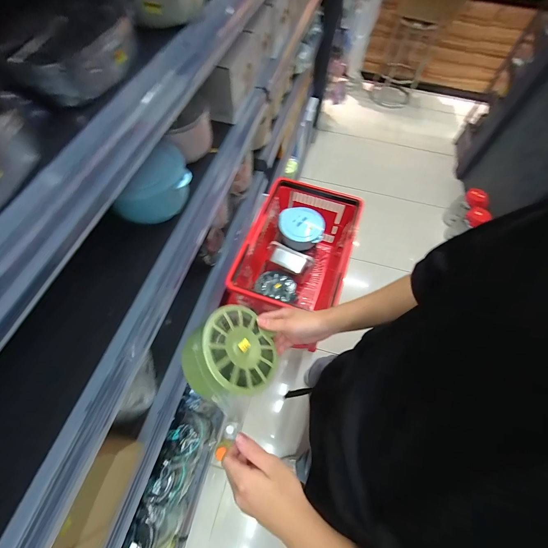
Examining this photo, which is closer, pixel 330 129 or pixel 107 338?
pixel 107 338

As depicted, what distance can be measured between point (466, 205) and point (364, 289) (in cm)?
79.5

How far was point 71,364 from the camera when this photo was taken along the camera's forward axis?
2.094ft

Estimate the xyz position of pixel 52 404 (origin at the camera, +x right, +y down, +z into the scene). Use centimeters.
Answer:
(-47.7, 28.1, 58.5)

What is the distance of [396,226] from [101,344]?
1935 millimetres

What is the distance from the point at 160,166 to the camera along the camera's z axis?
0.476m

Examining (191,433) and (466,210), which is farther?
(466,210)

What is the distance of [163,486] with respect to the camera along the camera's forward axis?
2.397ft

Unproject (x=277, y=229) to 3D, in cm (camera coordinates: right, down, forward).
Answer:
(1.2, -16.8, 103.3)

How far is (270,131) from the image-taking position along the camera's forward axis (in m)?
1.003

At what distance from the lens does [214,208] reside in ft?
2.604

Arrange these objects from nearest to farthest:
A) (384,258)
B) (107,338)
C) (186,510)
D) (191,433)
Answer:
(107,338) < (191,433) < (186,510) < (384,258)

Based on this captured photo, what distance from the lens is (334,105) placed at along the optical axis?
212.0 centimetres

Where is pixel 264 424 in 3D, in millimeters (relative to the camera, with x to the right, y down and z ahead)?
(-68, 1109, 2001)

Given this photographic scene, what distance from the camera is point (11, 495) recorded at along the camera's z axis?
1.540 feet

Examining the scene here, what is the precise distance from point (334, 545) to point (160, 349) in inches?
21.59

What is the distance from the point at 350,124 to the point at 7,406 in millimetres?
2585

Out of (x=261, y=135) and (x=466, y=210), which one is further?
(x=466, y=210)

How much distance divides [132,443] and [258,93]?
3.036ft

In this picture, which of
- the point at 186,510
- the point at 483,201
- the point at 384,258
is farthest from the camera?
the point at 384,258

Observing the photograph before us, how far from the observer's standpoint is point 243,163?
860 millimetres

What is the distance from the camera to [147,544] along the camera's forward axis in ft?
2.252

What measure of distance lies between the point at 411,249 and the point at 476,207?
1.791 feet
